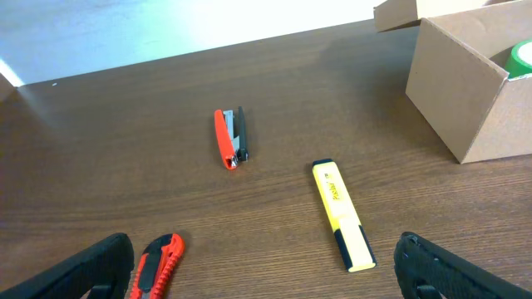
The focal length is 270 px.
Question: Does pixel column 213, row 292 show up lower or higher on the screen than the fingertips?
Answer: lower

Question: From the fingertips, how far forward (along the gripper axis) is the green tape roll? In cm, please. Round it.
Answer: 24 cm

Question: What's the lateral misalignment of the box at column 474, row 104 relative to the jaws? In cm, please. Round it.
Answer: right: 19 cm

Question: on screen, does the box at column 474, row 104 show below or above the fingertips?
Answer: above

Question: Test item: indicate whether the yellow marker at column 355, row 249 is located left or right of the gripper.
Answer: right

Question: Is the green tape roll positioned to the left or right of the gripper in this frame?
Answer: right

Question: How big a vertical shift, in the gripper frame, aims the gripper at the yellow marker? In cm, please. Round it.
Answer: down: 9 cm

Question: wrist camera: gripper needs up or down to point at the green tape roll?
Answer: up

